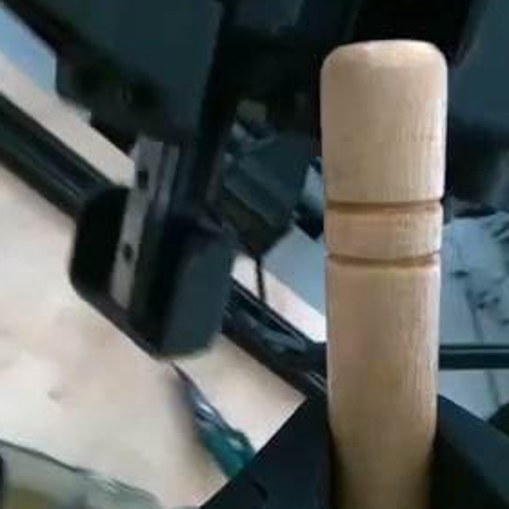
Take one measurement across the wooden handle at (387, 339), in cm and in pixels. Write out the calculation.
Physical size ~ 1.6 cm
Edges: (328, 339), (437, 339)
Size in pixels = 437 - 328 = 109 px
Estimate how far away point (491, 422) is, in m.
0.63
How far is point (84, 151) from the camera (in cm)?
62.3
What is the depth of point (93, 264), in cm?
17.1
